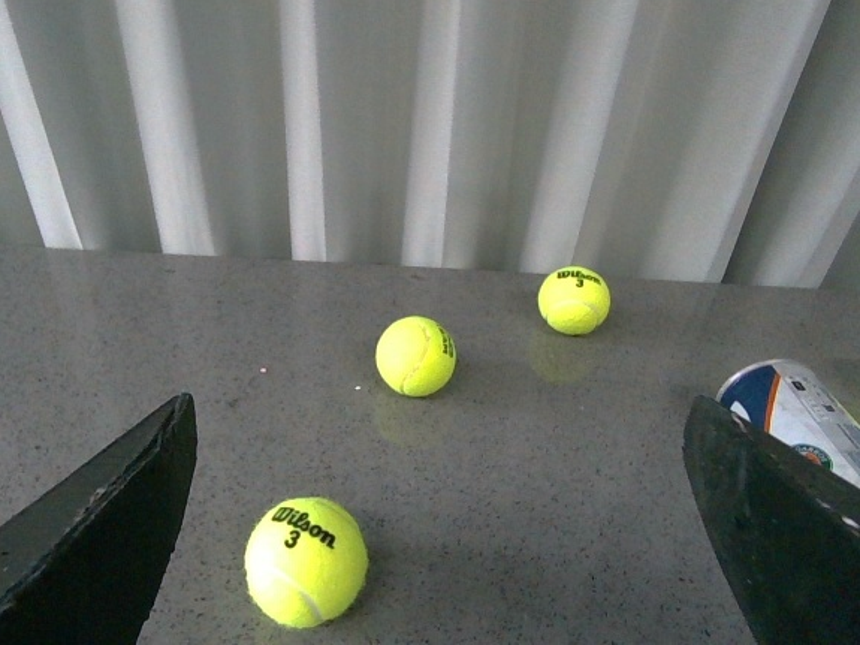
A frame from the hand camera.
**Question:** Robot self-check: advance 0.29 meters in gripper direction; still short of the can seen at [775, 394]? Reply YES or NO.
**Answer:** NO

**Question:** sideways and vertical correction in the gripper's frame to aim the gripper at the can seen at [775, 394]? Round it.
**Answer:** 0.23 meters right, 0.16 meters down

